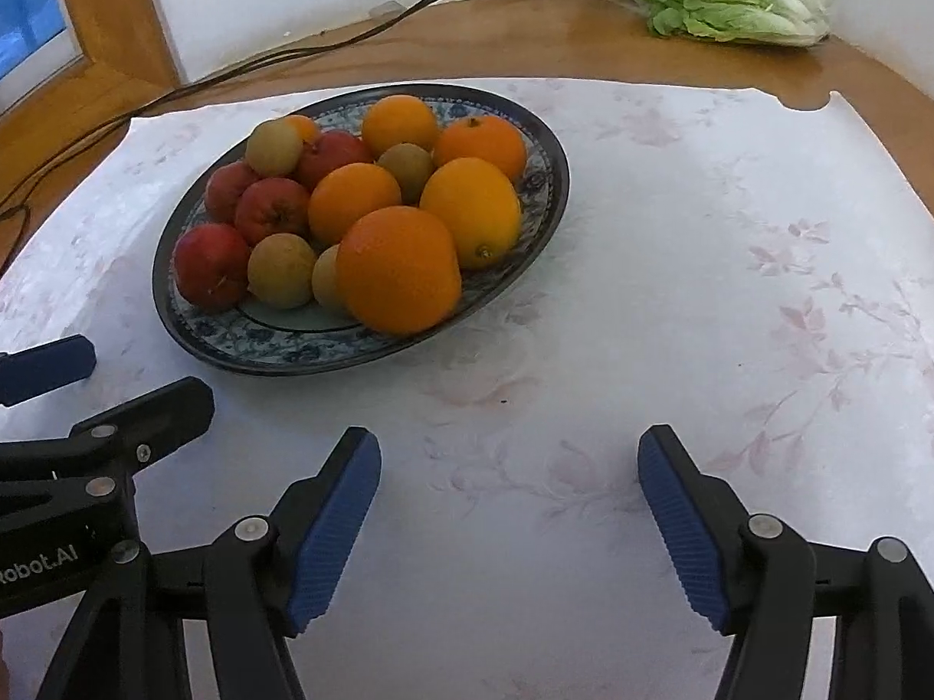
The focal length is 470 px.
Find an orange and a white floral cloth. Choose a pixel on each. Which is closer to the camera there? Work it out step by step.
Orange: at (397, 269), depth ≈ 11.6 cm
White floral cloth: at (746, 279), depth ≈ 15.6 cm
Compare the depths: 11.6 < 15.6
Closer to the camera: orange
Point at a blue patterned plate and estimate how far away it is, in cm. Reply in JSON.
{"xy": [252, 338], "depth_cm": 14.3}
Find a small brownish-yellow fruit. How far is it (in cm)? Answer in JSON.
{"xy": [278, 269], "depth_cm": 14.0}
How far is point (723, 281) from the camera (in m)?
0.16
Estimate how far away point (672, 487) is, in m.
0.09
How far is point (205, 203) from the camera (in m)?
0.17
